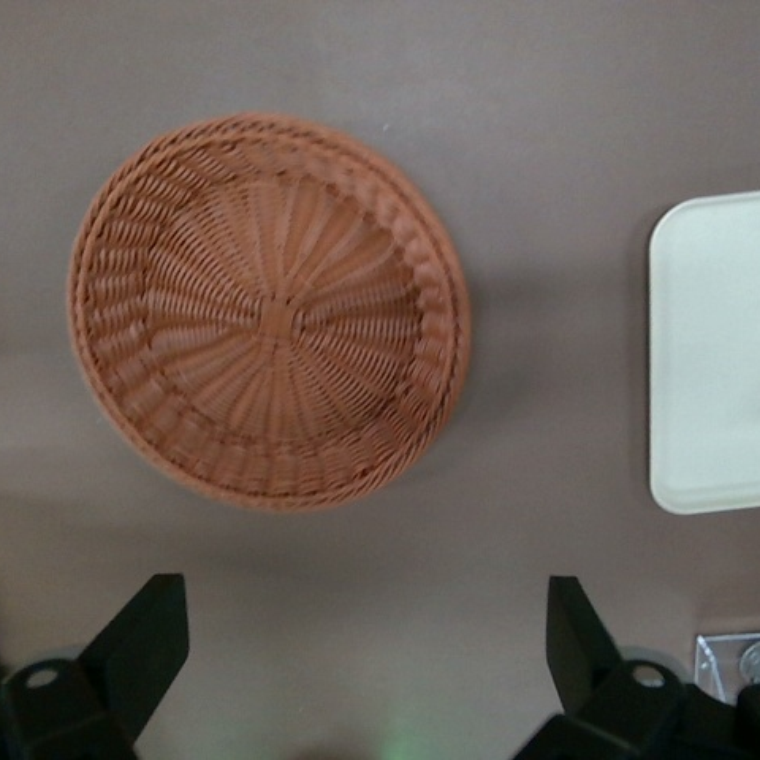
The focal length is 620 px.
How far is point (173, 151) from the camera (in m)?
0.405
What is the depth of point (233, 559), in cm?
57.5
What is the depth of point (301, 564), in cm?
57.5
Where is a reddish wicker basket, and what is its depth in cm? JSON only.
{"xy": [271, 304], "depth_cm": 48.2}
